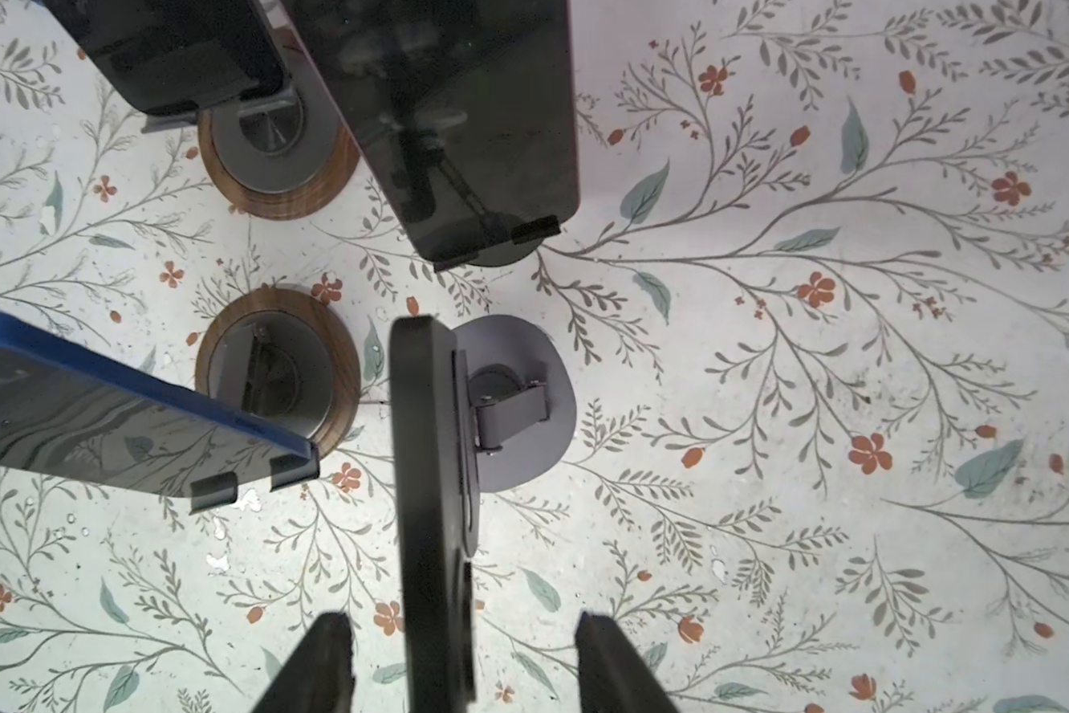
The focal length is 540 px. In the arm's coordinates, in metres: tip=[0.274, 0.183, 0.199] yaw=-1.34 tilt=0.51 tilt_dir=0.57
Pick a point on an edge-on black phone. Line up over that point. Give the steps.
Edge-on black phone: pixel (432, 495)
Where the gripper would land: (459, 644)
Gap right in the picture ≈ -0.003 m
Gap up in the picture ≈ 0.026 m
Picture right, in the arm's axes = (cos(yaw), sin(yaw)) = (cos(-1.34), sin(-1.34)) = (0.229, -0.973)
Picture up, in the arm's axes = (-sin(yaw), cos(yaw)) = (0.973, 0.229)
Move = gap right × picture right + gap up × picture up = -0.003 × (0.229, -0.973) + 0.026 × (0.973, 0.229) = (0.025, 0.009) m
Goal = tip + move = (0.274, 0.183) + (0.025, 0.009) = (0.299, 0.192) m
Length of the move = √(0.025² + 0.009²) = 0.027 m
Already lined up (within 0.02 m)? 0.027 ≥ 0.02, so no
